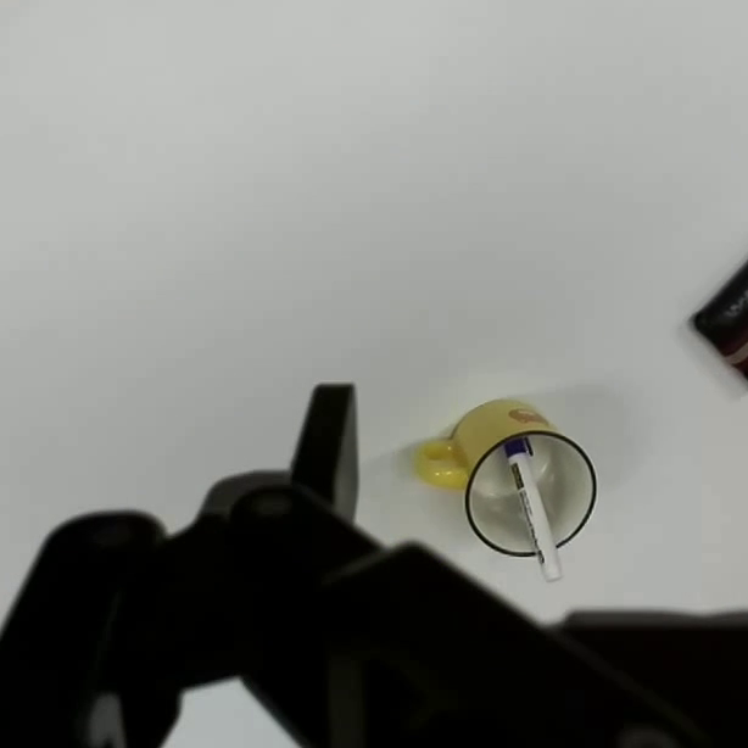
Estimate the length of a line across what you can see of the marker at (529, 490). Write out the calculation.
Physical size ~ 10.4 cm
Endpoints: (514, 439), (557, 579)
Size in pixels = sqrt((557 - 514)**2 + (579 - 439)**2) = 146 px
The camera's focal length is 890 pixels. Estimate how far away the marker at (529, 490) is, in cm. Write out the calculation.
Distance = focal length * physical size / size in pixels = 890 * 10.4 / 146 = 63.4 cm
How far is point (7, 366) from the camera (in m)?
0.623
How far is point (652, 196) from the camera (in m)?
0.682
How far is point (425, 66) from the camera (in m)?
0.628
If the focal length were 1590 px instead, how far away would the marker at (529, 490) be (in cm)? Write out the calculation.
Distance = focal length * physical size / size in pixels = 1590 * 10.4 / 146 = 113.3 cm
